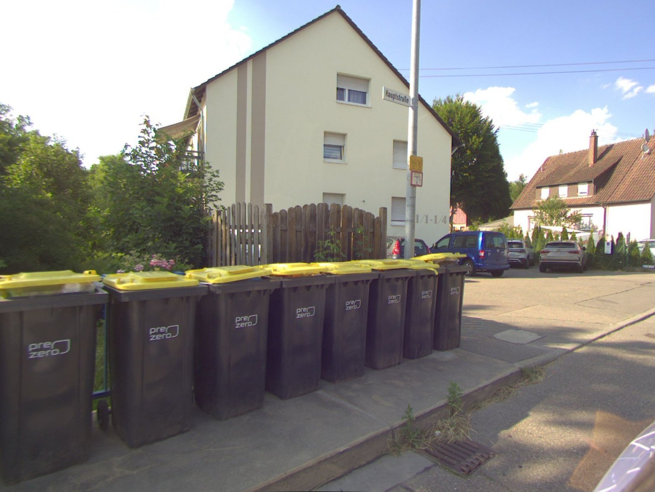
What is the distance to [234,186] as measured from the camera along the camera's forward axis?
1670 centimetres

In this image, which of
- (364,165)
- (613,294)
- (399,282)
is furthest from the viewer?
(364,165)

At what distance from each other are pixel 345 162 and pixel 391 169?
244 cm

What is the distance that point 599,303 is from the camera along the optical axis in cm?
921

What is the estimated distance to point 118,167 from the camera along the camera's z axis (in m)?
8.45

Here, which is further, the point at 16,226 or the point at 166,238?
the point at 16,226

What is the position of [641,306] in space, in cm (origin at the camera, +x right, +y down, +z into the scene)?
(685, 126, 906)

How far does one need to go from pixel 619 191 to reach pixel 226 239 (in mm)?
35709

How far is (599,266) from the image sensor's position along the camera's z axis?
22.2 meters

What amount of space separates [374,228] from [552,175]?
39.7m

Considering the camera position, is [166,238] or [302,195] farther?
[302,195]

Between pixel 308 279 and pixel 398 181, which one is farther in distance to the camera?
pixel 398 181

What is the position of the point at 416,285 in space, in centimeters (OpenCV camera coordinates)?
(98, 42, 456)

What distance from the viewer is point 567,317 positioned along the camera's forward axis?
7.36 meters

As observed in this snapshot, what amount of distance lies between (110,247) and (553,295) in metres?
10.1

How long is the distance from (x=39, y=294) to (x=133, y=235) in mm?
5837

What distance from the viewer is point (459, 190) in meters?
48.6

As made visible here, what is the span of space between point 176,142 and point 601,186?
3665 cm

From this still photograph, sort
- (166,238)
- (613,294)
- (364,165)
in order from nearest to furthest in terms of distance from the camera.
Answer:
1. (166,238)
2. (613,294)
3. (364,165)

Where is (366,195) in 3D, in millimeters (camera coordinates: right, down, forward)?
(1826, -2285, 19144)

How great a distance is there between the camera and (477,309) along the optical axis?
7.86 metres

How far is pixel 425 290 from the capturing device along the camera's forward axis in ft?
15.2

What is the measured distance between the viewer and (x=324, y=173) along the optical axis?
18.3 meters
